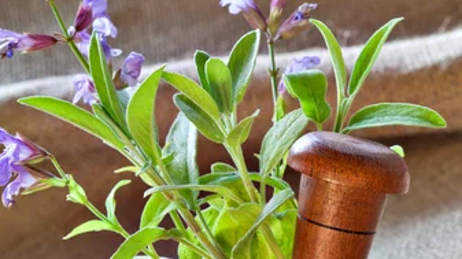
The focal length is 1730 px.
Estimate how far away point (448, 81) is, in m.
0.98
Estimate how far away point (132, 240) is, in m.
0.64
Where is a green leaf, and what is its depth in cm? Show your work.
Location: (74, 117)
Edges: (19, 99), (122, 145)
Apparent size = √((122 - 19)² + (145 - 99)²) = 113 px
Actual size ≈ 4.2 cm
Distance from the camera = focal length × actual size / apparent size = 1730 × 4.2 / 113 = 64.3 cm
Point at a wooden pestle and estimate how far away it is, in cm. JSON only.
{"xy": [333, 229], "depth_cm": 63.9}
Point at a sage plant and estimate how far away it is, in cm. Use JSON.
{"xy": [183, 198], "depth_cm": 65.8}
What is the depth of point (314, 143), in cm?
62.8
